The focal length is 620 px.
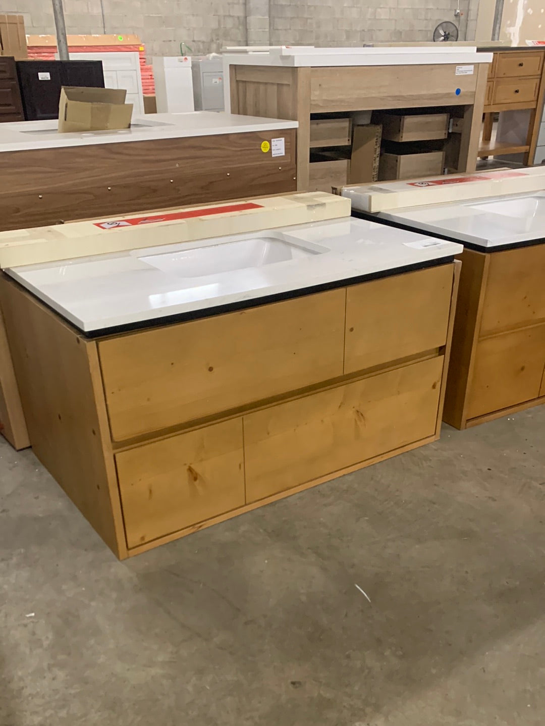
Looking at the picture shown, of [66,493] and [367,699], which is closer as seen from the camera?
[367,699]

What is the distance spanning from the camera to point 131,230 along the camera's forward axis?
172 centimetres

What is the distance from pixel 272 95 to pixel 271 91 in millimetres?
14

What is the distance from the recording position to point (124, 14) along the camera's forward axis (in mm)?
6145

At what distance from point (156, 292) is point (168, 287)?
43 mm

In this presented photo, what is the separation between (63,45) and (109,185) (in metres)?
3.21

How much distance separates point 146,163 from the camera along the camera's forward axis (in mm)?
2047

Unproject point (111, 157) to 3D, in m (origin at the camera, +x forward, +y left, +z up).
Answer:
(1.98, 0.51, 0.65)

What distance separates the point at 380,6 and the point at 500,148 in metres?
3.84

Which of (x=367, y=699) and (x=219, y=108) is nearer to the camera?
(x=367, y=699)

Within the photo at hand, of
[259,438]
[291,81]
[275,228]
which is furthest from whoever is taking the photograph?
[291,81]

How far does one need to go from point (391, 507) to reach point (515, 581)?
1.20 ft

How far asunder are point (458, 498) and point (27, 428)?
1320mm

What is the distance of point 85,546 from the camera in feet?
5.17

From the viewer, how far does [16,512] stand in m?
1.71

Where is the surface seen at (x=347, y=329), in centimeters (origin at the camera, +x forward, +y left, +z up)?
(163, -20, 9)

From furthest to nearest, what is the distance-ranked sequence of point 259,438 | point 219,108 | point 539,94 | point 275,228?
1. point 219,108
2. point 539,94
3. point 275,228
4. point 259,438

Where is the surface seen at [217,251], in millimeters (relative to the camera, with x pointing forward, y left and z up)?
(1787, 157, 319)

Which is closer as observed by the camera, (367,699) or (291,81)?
(367,699)

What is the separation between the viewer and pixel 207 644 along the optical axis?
1.30 meters

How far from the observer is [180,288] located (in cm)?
142

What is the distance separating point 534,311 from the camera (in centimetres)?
199

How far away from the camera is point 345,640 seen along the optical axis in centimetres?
130
